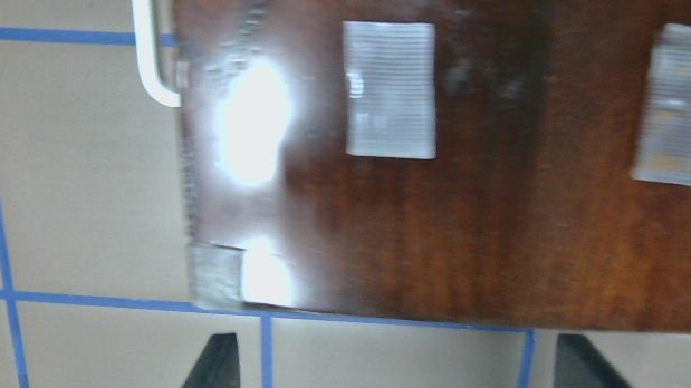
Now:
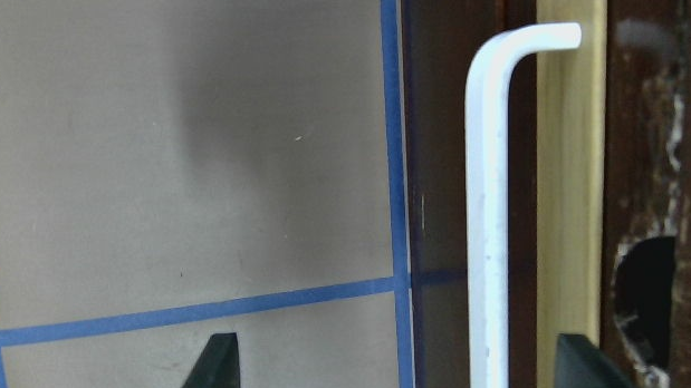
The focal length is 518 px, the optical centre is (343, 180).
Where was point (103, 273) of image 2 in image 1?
[41, 3]
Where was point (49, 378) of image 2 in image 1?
[6, 75]
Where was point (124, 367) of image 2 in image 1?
[53, 77]
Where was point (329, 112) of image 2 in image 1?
out of view
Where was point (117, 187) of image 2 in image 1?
out of view
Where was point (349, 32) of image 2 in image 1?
out of view
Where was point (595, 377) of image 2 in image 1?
on the gripper
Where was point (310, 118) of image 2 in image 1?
out of view
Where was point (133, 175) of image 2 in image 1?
out of view
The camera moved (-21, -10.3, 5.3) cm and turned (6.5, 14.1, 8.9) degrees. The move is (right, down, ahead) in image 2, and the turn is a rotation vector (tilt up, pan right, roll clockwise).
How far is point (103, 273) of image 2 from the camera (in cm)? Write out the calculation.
Same point in image 1: (41, 3)
Lens distortion: small
With the camera's turn undone = (41, 3) rotated by (-6.5, -14.1, -8.9) degrees = (-175, 104)
Disparity in x = -175 - 103 = -278 px
Pixels from centre = -175 - 343 = -518 px
Depth = (focal length × move right - pixels from centre × move ahead) / disparity = (518 × (-21) - (-518) × 5.3) / (-278) = (-10878 - (-2745.4)) / (-278) = -8132.6 / (-278) = 29.3 cm
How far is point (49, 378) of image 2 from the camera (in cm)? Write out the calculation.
Same point in image 1: (6, 75)
Lens distortion: small
With the camera's turn undone = (6, 75) rotated by (-6.5, -14.1, -8.9) degrees = (-220, 194)
Disparity in x = -220 - 49 = -269 px
Pixels from centre = -220 - 343 = -563 px
Depth = (focal length × move right - pixels from centre × move ahead) / disparity = (518 × (-21) - (-563) × 5.3) / (-269) = (-10878 - (-2983.9)) / (-269) = -7894.1 / (-269) = 29.3 cm
